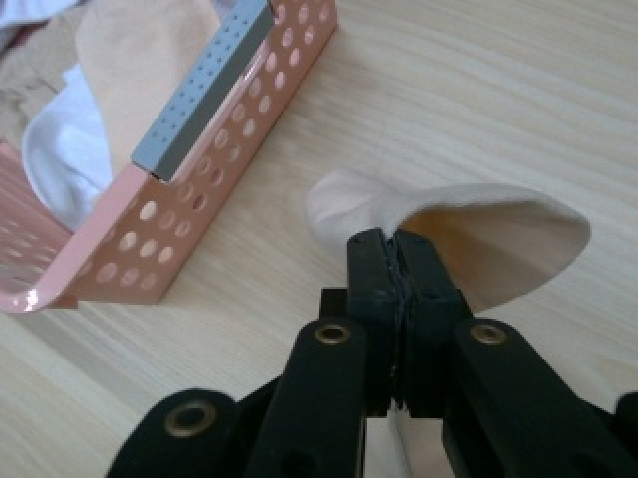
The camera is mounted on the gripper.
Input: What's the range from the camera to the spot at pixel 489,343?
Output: I'd say 2.7in.
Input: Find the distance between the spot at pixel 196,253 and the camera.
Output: About 9.2in from the camera.
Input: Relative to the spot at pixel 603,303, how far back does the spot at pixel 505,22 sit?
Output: About 1.6in.
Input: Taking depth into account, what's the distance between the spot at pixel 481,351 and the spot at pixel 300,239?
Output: Roughly 6.4in.
